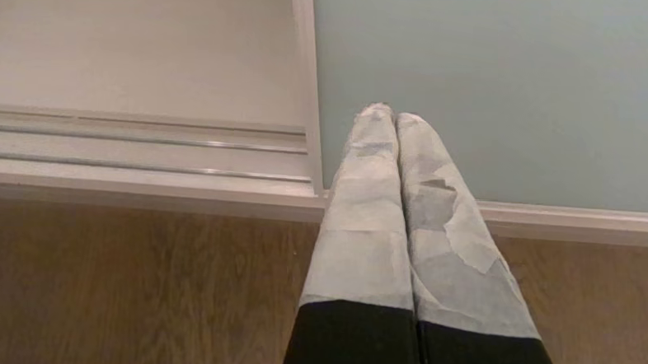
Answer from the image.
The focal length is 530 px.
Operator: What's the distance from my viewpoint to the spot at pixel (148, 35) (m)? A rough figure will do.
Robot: Roughly 0.79 m
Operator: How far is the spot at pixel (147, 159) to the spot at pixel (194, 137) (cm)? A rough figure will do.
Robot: Roughly 7 cm
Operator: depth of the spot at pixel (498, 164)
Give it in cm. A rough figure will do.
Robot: Roughly 58 cm
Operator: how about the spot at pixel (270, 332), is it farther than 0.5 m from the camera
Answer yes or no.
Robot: Yes
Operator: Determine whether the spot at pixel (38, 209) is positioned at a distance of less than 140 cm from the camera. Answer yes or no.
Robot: Yes
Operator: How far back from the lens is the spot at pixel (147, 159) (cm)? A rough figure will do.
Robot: Roughly 72 cm
